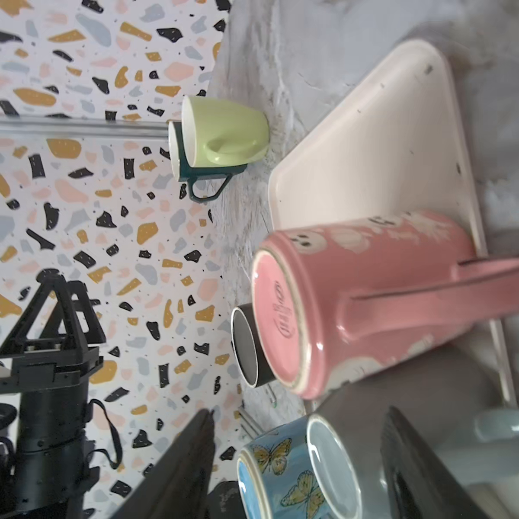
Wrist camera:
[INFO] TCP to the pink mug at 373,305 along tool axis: 0.041 m
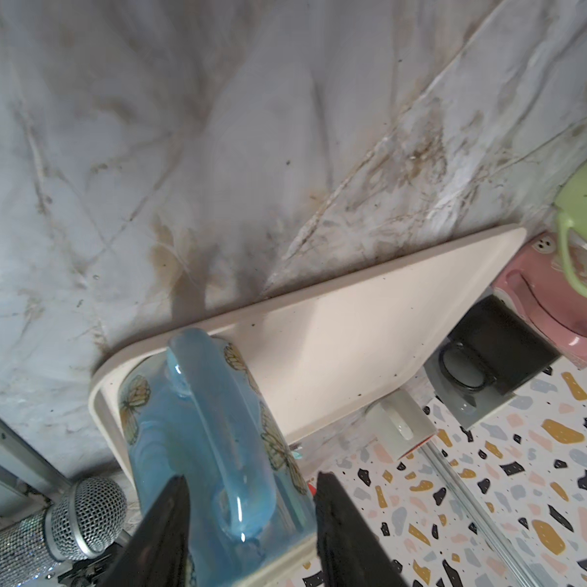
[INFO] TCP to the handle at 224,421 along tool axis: 0.034 m
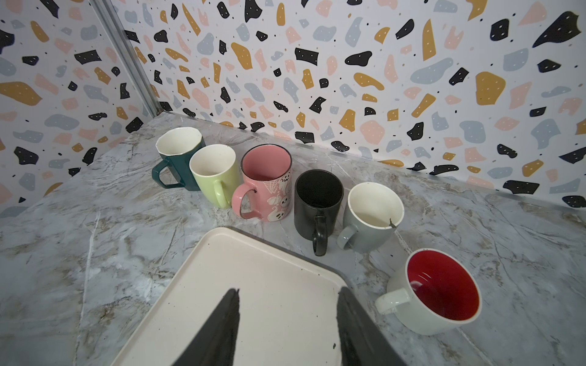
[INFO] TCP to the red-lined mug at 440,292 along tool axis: 0.138 m
